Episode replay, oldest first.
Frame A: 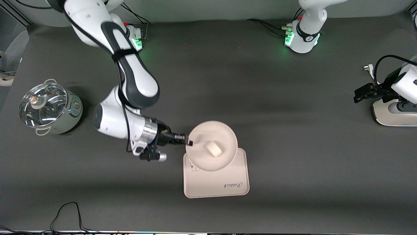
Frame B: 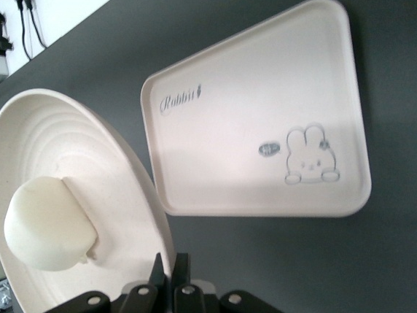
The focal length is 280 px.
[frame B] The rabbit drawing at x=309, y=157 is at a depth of 30.9 centimeters.
